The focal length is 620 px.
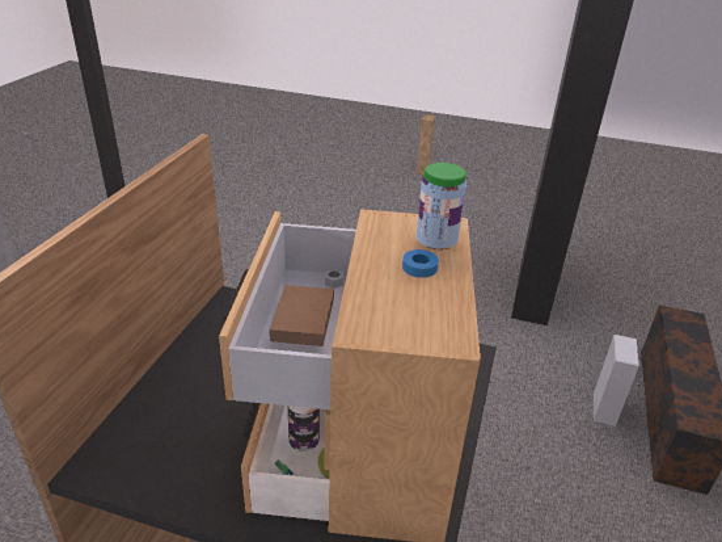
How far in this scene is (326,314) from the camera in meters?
1.183

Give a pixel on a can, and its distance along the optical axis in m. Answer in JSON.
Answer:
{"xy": [303, 428], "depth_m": 1.276}

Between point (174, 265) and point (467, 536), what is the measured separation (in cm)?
129.4

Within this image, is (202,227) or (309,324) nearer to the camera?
(309,324)

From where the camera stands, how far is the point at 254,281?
1.111 meters

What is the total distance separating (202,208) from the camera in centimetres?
163.2

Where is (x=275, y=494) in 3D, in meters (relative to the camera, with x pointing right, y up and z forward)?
(-0.160, -0.417, 1.158)

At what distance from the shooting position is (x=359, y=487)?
1.097 meters

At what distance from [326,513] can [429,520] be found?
19.5 centimetres

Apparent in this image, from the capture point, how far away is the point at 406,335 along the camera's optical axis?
3.128 ft

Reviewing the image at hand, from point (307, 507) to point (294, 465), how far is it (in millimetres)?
132

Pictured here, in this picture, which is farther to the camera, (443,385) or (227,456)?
(227,456)

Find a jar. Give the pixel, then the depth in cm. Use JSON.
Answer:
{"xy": [440, 205], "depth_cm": 110.9}

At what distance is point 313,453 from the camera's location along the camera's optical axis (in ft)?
4.323

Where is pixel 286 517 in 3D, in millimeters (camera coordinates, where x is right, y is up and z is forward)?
(-145, -478, 1201)

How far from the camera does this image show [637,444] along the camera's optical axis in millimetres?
2392

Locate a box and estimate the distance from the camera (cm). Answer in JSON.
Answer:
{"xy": [302, 315], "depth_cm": 117.6}

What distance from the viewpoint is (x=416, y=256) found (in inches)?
43.95

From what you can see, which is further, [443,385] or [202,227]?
[202,227]

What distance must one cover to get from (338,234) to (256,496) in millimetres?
539
